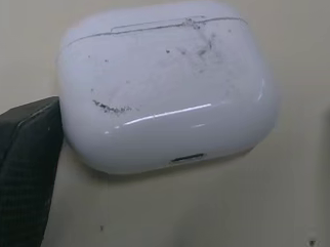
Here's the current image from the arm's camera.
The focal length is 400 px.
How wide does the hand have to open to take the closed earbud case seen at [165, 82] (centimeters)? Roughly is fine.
5
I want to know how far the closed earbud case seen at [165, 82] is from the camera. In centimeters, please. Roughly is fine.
9
